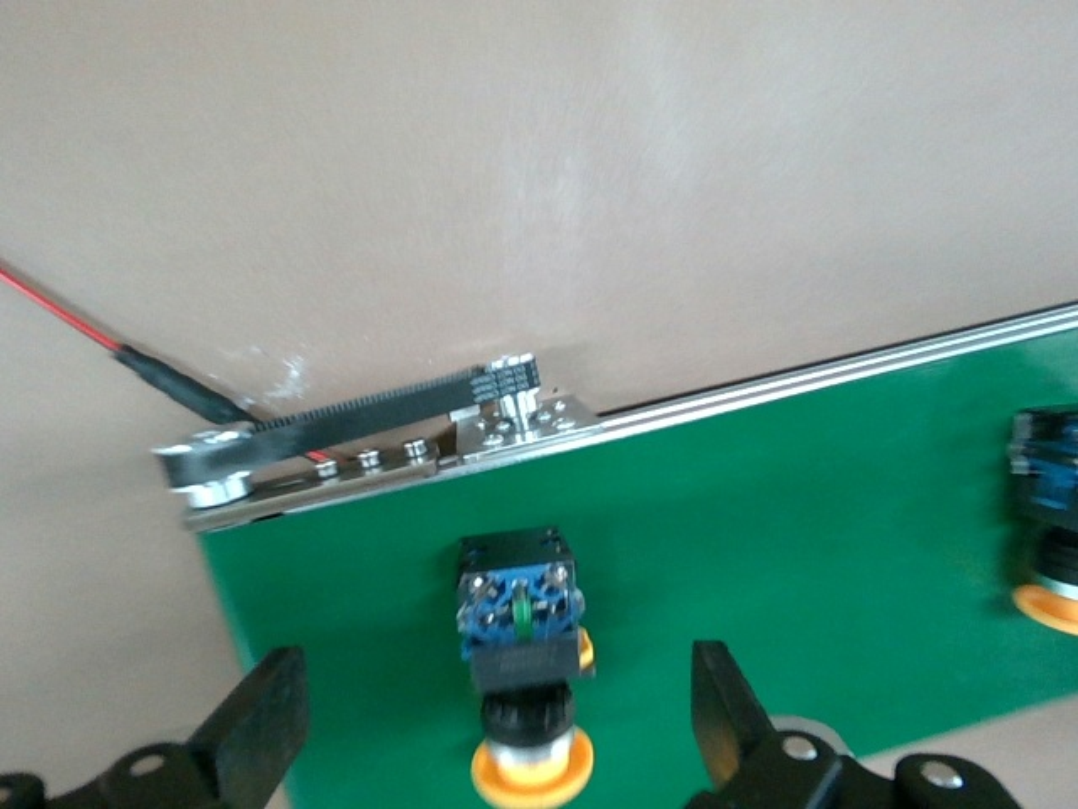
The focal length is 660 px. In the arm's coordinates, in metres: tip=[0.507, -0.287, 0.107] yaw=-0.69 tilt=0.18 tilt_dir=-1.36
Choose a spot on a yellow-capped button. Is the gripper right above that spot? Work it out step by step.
Yellow-capped button: pixel (526, 653)
Spot straight below the gripper: (496, 612)
Gap right in the image ~ 0.008 m
Gap up in the image ~ -0.011 m
Image right, in the arm's axes = (cos(yaw), sin(yaw)) = (cos(-0.69), sin(-0.69)) = (0.771, -0.637)
Image up, in the arm's axes = (-sin(yaw), cos(yaw)) = (0.637, 0.771)
Move = gap right * image right + gap up * image up = 0.008 * (0.771, -0.637) + (-0.011) * (0.637, 0.771) = (-0.001, -0.014) m
Target = tip + move = (0.507, -0.287) + (-0.001, -0.014) = (0.506, -0.301) m
Length of the move = sqrt((-0.001)**2 + (-0.014)**2) = 0.014 m
Lined up (within 0.02 m)? 0.014 < 0.02, so yes
